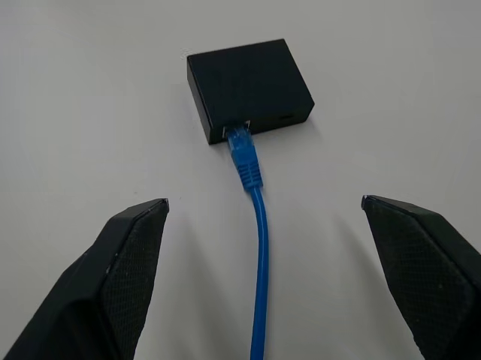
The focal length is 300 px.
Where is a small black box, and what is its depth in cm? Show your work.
Location: (251, 85)
Endpoints: (240, 47), (260, 131)
Span in pixels = sqrt((260 - 240)^2 + (131 - 47)^2) = 86 px
Real span ≈ 4.6 cm
Depth = focal length * real span / span in pixels = 300 * 4.6 / 86 = 16.0 cm
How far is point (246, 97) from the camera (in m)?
0.144
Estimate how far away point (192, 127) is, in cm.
15.5
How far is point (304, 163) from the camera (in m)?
0.152
